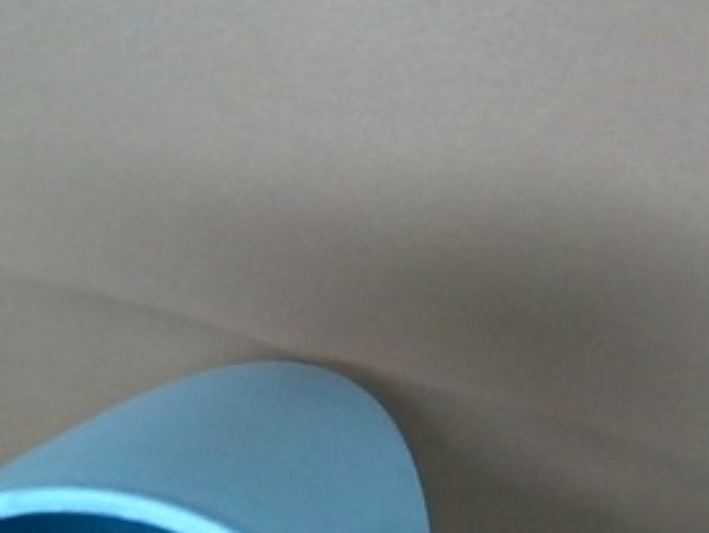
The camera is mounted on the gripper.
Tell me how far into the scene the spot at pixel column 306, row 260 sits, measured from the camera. Around 8.8in.
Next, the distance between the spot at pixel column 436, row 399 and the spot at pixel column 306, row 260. Around 1.7in.
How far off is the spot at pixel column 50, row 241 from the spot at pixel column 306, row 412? roughly 3.1in
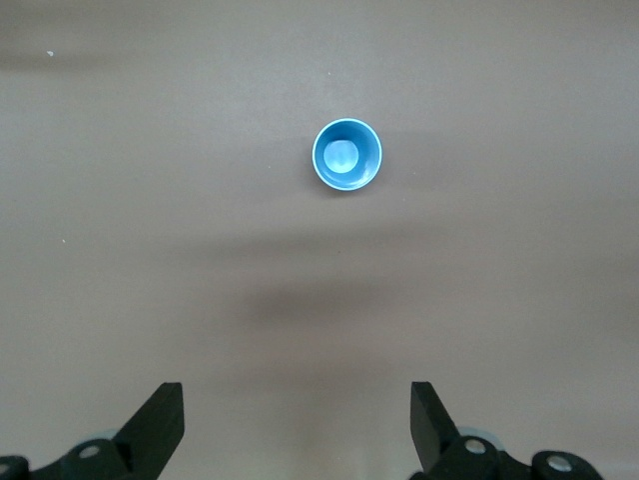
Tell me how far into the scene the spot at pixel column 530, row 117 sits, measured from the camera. Around 20.9in.
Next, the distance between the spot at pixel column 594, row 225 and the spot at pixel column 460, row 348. Around 10.6in.
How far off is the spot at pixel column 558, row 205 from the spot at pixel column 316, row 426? roughly 19.9in
